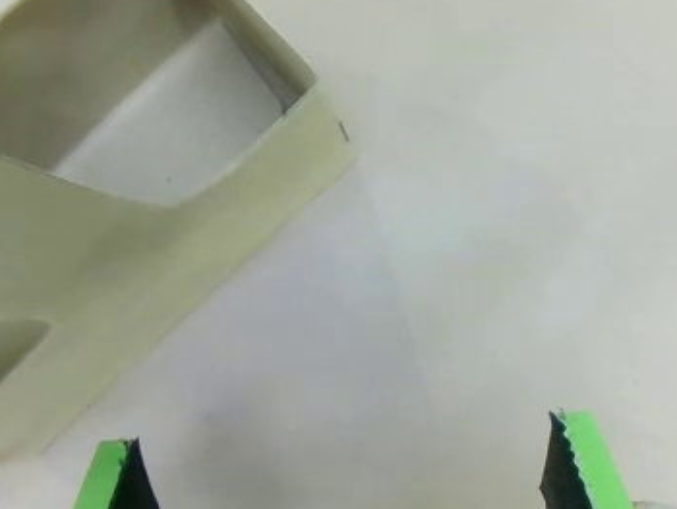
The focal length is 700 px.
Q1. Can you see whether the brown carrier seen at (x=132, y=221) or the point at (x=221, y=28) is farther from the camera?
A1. the point at (x=221, y=28)

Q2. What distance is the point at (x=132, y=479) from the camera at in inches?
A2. 5 inches

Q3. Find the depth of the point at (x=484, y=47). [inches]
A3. 10 inches

